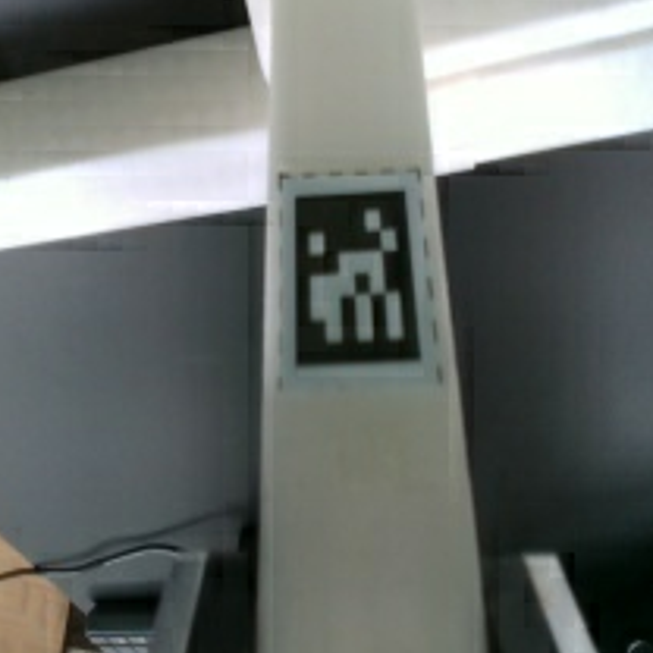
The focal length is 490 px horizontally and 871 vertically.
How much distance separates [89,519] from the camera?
40.9 cm

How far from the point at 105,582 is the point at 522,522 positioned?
0.386 metres

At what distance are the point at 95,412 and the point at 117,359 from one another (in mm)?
46

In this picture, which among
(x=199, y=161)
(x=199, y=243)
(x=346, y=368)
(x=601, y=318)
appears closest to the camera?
(x=346, y=368)

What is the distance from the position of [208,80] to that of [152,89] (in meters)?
0.021

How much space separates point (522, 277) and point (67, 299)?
0.764ft

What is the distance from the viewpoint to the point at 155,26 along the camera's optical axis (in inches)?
7.01

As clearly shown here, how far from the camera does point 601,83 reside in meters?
0.151

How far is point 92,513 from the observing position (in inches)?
15.91

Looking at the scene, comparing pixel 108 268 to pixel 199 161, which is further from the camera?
pixel 108 268

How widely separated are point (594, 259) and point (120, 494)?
33.3 cm

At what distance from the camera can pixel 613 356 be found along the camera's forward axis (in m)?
0.275

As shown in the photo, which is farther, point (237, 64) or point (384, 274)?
point (237, 64)

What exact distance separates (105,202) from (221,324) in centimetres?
9.7

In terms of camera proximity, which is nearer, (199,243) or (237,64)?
(237,64)

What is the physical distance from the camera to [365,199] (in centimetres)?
8.1

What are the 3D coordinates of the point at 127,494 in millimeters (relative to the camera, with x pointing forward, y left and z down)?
(382, 153, 72)

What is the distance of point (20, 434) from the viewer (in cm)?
33.9

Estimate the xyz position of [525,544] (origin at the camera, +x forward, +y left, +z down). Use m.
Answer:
(0.412, -0.165, 0.102)

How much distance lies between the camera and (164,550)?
17.29 inches

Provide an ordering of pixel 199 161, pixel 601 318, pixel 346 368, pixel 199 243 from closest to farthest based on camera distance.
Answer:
pixel 346 368, pixel 199 161, pixel 199 243, pixel 601 318

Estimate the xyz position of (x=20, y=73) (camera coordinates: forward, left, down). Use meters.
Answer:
(0.190, 0.117, -0.054)

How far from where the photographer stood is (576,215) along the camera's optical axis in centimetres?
22.1
